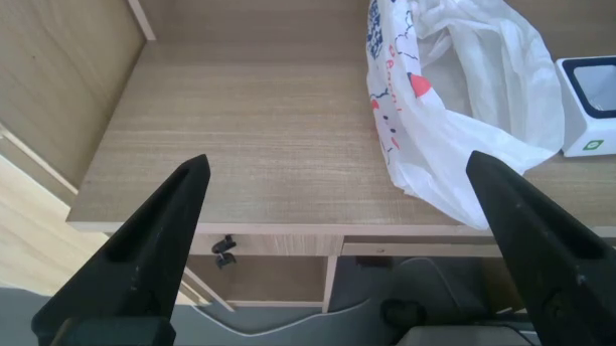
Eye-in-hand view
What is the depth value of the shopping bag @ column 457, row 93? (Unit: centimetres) Looking through the camera, the shopping bag @ column 457, row 93 is about 43.9cm away.
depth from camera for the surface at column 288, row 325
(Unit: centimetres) The distance from the camera to the surface at column 288, row 325 is 89.3cm.
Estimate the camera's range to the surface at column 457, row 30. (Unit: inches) The range from the camera to the surface at column 457, row 30 is 17.5in.
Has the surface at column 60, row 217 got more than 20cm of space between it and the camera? yes
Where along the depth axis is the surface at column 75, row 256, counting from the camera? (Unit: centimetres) The depth of the surface at column 75, row 256 is 55.7cm.
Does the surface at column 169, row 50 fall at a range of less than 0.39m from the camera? no
